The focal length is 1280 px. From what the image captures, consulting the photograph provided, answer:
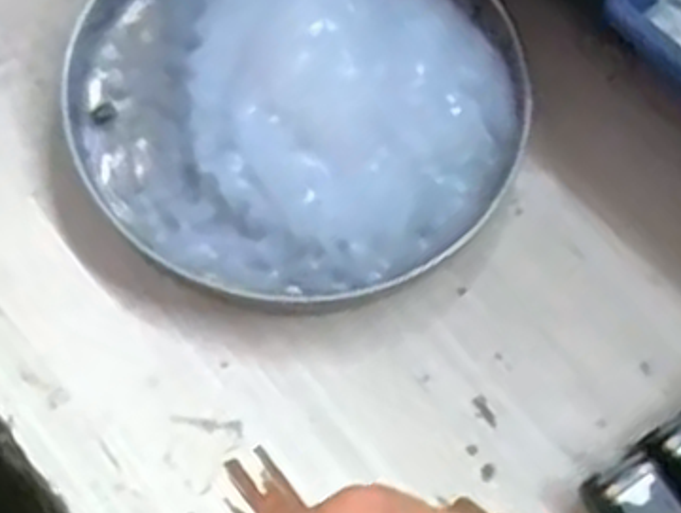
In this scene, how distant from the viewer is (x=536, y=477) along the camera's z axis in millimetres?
382

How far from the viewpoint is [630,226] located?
0.451 m

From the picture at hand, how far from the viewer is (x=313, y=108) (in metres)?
0.399

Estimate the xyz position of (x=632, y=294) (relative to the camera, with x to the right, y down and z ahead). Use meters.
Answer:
(0.092, 0.012, 0.408)

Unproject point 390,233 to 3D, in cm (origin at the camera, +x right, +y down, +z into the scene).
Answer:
(1.5, -0.7, 39.7)

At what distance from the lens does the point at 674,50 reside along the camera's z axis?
39.5cm

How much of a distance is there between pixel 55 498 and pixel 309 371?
86 millimetres

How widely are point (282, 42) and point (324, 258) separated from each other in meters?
0.070

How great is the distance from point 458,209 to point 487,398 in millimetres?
59

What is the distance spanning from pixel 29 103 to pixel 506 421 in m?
0.189

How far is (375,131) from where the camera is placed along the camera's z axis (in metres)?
0.396

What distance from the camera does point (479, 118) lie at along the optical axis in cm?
41.0

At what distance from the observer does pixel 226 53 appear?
417 mm

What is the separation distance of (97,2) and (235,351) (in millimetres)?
131

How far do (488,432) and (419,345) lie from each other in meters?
0.034

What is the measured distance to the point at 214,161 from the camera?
0.407 metres

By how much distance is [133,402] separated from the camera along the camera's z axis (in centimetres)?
38.5

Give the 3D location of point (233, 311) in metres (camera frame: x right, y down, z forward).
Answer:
(-0.034, 0.017, 0.403)
